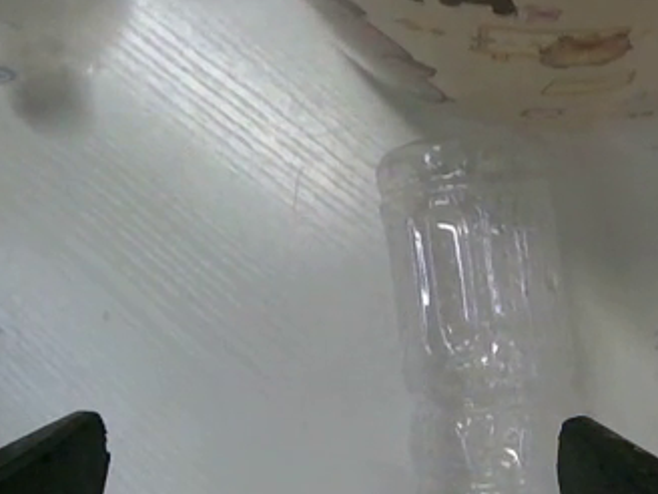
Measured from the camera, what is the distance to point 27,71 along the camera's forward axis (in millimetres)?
363

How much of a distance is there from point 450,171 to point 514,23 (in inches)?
5.83

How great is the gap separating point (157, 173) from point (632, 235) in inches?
7.88

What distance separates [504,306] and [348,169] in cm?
8.6

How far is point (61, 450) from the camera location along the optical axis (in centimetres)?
12.7

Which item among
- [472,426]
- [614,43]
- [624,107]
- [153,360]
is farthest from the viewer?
[153,360]

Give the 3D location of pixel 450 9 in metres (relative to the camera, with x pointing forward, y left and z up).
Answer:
(0.179, -0.027, 0.052)

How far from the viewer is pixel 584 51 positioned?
193 millimetres

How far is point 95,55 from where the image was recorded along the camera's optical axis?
35.7 cm

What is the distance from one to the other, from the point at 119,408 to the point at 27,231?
0.291ft

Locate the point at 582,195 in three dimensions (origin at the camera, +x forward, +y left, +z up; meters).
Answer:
(0.316, -0.102, 0.020)

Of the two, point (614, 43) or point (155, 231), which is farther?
point (155, 231)

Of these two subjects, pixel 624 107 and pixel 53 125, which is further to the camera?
pixel 53 125

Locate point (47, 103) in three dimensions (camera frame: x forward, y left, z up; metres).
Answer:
(0.359, 0.124, 0.062)

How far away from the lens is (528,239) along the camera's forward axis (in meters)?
0.318

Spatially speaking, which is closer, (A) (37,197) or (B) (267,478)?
(B) (267,478)

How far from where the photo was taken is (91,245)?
35.1 centimetres

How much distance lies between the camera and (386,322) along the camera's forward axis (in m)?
0.326

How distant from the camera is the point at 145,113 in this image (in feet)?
1.152

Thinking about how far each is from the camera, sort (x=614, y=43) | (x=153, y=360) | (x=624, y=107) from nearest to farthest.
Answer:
(x=614, y=43)
(x=624, y=107)
(x=153, y=360)

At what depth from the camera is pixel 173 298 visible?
343mm

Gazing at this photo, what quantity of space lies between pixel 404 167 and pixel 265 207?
6.1 cm

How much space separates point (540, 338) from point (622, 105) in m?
0.095
